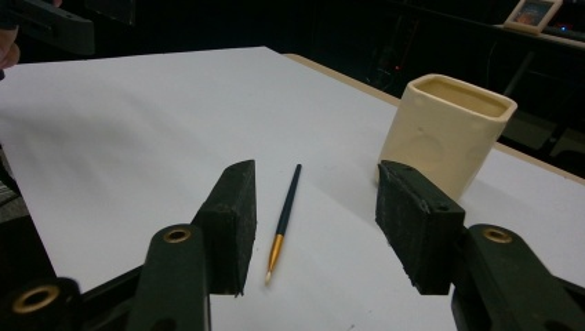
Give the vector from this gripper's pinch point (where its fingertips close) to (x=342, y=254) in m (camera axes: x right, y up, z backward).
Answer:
(0.031, -0.064, -0.123)

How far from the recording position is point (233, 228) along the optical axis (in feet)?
0.23

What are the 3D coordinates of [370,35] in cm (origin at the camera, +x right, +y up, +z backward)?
(42.1, 69.8, -160.4)

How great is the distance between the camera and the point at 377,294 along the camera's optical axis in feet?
0.69

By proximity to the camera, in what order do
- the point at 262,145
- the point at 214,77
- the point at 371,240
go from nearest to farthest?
the point at 371,240 → the point at 262,145 → the point at 214,77

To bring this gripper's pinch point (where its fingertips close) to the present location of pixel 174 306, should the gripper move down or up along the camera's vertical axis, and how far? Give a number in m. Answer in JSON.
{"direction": "down", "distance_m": 0.016}

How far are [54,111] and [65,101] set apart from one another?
28mm

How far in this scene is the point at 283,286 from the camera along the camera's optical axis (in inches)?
8.10

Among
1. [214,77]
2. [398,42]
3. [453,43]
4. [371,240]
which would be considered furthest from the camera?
[398,42]

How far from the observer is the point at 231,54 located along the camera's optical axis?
613 mm

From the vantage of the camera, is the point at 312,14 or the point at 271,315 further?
the point at 312,14

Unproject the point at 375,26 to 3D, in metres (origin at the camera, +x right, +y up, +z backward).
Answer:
(0.443, 0.730, -1.577)

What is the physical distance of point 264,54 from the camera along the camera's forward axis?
2.137 feet

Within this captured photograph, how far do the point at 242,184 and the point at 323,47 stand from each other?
1765 mm

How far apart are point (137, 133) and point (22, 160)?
0.10m

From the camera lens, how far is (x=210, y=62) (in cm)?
55.3

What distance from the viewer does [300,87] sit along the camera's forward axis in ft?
1.71

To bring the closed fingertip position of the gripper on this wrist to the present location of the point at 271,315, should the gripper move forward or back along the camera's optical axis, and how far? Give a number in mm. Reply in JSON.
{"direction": "forward", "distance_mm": 76}

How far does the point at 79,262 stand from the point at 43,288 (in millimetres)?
177

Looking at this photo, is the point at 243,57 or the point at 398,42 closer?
the point at 243,57

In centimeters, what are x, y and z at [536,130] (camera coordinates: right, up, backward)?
(117.6, 16.7, -143.4)

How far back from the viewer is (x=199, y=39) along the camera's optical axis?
3.724 feet

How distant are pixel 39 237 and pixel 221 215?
8.60 inches

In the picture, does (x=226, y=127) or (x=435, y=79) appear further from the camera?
(x=226, y=127)

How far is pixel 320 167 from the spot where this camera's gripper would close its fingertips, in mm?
219

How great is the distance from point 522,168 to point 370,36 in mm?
1400

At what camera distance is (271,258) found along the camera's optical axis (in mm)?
217
